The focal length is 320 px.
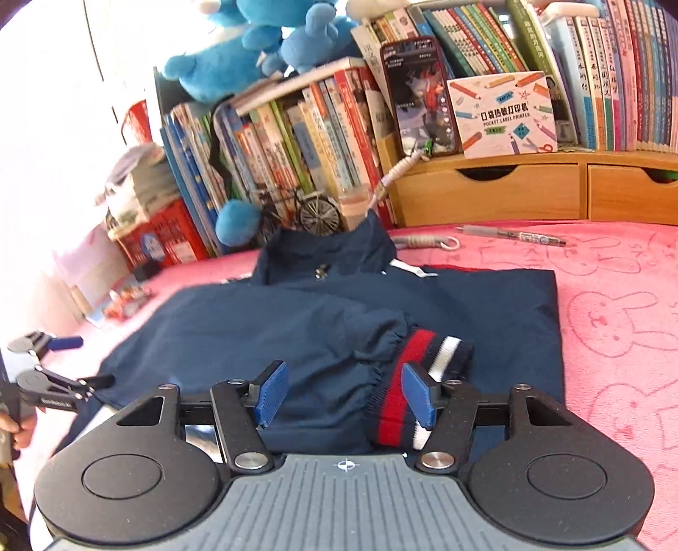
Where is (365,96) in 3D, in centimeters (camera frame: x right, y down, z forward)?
(2.4, -24.6, 34.5)

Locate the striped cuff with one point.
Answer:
(398, 395)

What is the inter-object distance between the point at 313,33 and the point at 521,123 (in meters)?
0.29

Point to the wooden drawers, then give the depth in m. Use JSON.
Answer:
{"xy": [529, 190], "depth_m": 0.308}

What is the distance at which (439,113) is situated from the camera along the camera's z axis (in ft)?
1.10

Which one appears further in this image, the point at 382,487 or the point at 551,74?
the point at 551,74

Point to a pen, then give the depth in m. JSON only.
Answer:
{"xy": [515, 235], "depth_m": 0.316}

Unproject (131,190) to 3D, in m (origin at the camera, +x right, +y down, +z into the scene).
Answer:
(-0.390, -0.184, 0.459)

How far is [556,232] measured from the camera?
0.972 feet

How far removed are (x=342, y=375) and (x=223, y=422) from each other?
144 mm

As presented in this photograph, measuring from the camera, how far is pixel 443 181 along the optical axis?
34.6 cm

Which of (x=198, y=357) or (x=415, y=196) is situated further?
(x=415, y=196)

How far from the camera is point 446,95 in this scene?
32.0cm

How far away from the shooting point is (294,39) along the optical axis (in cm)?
32.9

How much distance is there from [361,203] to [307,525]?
0.40 meters

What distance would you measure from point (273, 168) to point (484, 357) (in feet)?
1.38

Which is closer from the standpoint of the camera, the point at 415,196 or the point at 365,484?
the point at 365,484

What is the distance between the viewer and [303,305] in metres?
0.29

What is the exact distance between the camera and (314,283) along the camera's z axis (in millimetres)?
308

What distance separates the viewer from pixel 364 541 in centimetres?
3.7
